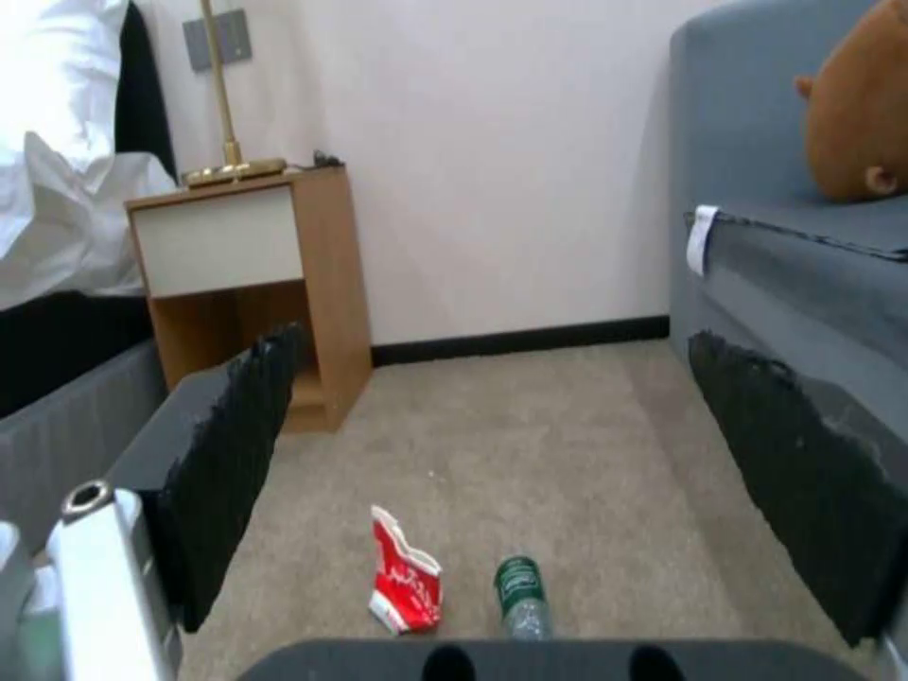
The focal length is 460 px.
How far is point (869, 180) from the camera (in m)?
0.65
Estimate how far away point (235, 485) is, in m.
0.09
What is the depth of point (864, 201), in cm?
66.5
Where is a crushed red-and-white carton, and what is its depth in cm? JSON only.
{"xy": [405, 584], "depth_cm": 62.4}
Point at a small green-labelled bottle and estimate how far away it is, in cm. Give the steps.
Pixel: (521, 594)
Edges: (500, 603), (545, 594)
Span in pixels = sqrt((545 - 500)**2 + (603 - 594)**2) = 46 px
True span ~ 5.4 cm
Distance = focal length * true span / span in pixels = 460 * 5.4 / 46 = 54.0 cm
